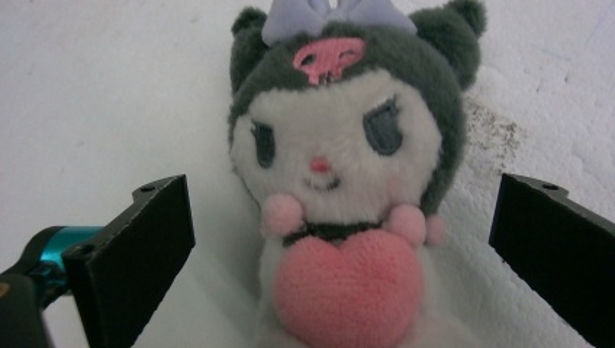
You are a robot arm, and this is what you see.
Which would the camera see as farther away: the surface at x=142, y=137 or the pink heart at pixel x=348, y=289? The surface at x=142, y=137 lies farther out.
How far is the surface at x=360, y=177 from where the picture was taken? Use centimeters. About 6.8 cm.
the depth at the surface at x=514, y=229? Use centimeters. Depth: 7.8 cm.
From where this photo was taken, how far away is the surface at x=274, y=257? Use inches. Looks like 2.5 in.
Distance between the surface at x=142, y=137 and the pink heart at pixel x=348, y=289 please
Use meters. That's roughly 0.120 m.
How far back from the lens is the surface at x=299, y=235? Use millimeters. Close to 67 mm.
